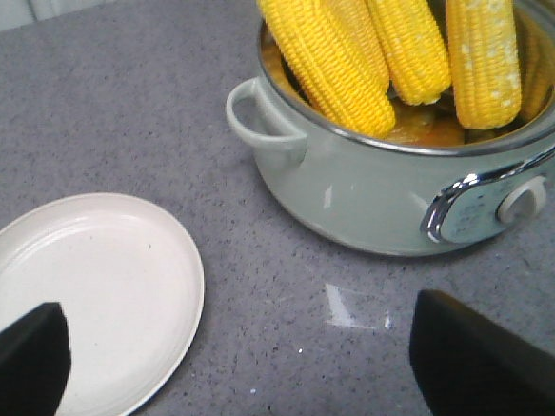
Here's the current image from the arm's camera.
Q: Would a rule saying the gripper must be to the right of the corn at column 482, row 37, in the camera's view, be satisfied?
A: No.
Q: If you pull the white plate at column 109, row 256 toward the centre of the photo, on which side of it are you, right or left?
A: Right.
